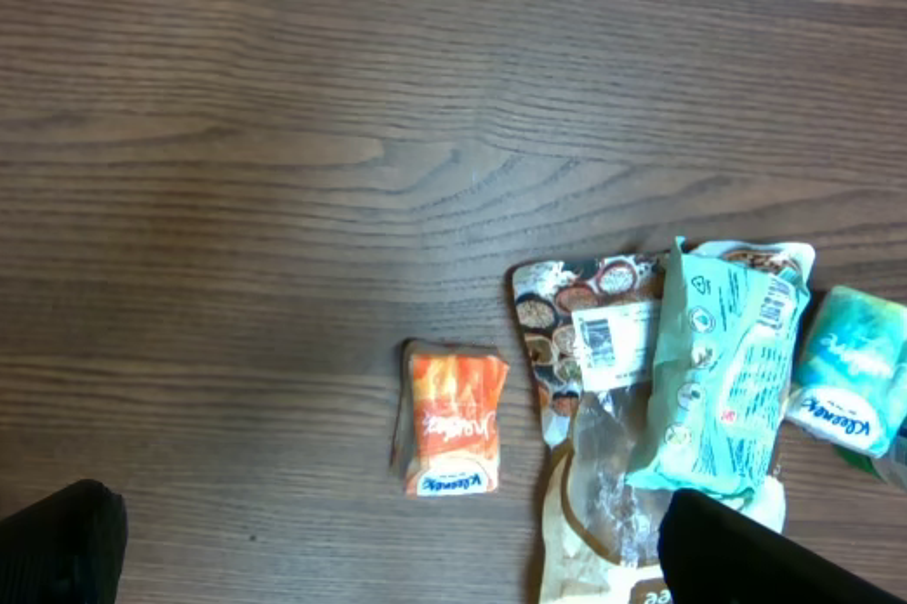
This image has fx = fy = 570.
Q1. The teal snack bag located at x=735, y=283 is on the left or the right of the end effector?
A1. Right

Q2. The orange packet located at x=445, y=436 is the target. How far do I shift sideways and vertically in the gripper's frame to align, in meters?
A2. Right: 0.029 meters, down: 0.102 meters

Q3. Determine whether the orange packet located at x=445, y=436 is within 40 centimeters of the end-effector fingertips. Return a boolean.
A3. True

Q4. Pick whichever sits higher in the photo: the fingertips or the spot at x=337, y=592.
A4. The fingertips

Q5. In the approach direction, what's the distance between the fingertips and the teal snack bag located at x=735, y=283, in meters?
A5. 0.173 meters

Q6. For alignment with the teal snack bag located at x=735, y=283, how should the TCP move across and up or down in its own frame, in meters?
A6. Right: 0.164 meters, down: 0.031 meters

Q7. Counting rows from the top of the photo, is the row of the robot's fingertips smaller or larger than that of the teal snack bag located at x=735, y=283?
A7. Larger

